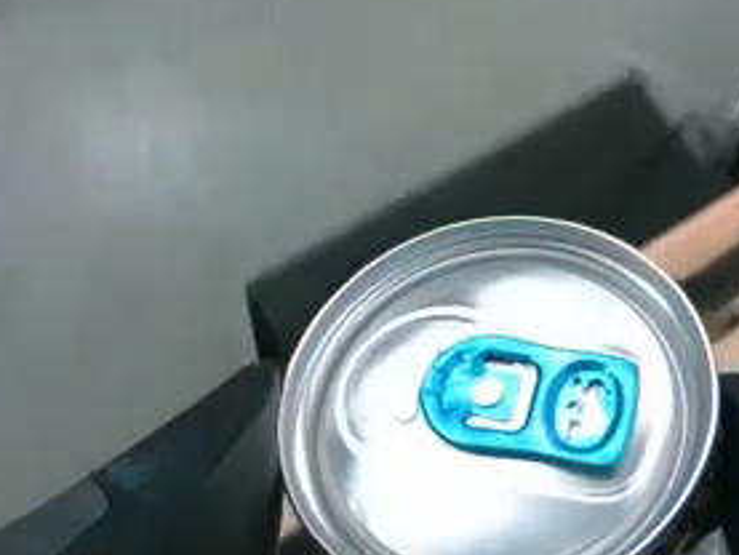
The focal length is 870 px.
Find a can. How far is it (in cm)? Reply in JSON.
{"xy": [502, 385], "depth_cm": 9.6}
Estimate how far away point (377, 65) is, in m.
1.401
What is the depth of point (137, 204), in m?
1.275
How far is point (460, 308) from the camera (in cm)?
10.6
